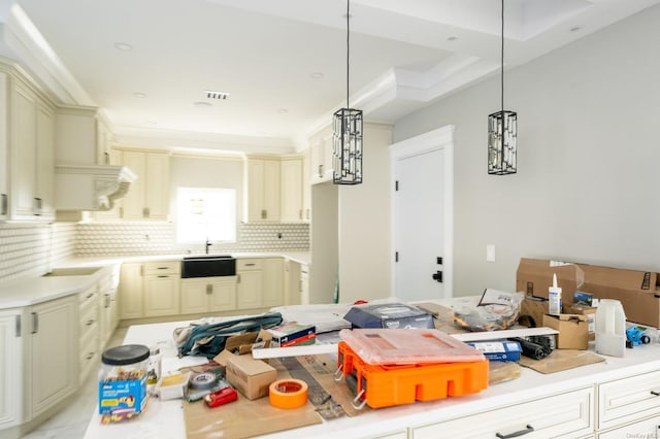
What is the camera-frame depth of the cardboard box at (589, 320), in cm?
169.0
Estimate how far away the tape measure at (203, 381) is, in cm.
118.2
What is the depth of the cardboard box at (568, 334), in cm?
157.1
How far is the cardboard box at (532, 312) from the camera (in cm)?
182.4
